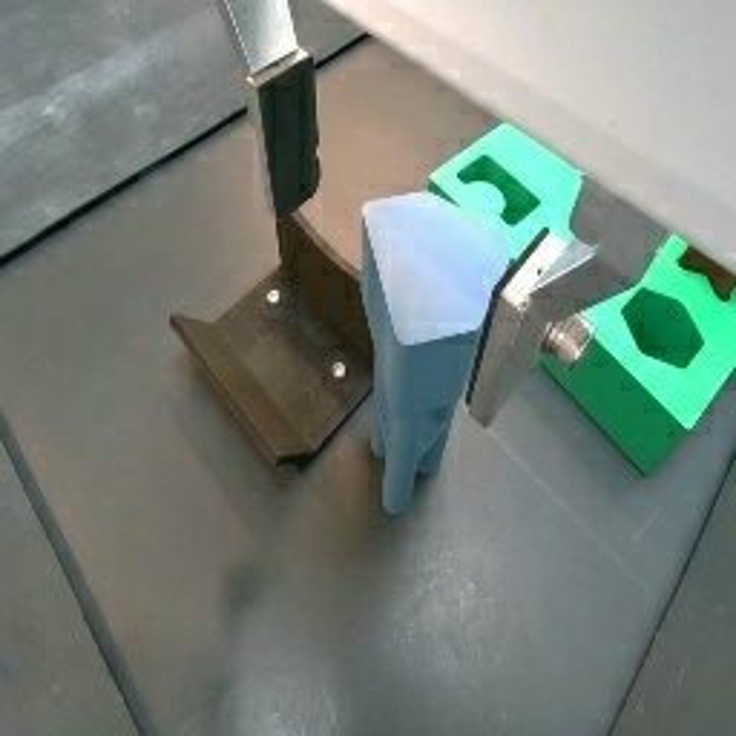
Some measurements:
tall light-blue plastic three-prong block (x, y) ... 418,346
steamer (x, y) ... No steamer in view
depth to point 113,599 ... 268 mm
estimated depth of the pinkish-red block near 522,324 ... Not found
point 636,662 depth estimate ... 258 mm
